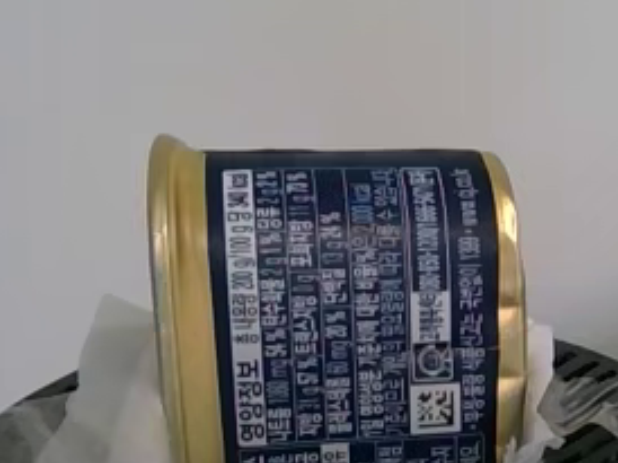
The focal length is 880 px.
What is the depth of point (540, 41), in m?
0.421
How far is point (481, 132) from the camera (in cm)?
43.1
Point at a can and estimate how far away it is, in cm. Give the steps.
Position in the image: (364, 446)
Edge pixels: (174, 457), (520, 423)
Apparent size = sqrt((520 - 174)**2 + (457 - 423)**2) = 348 px
True size ~ 4.2 cm
Distance from the camera = focal length * true size / apparent size = 880 * 4.2 / 348 = 10.6 cm
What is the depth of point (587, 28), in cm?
43.2
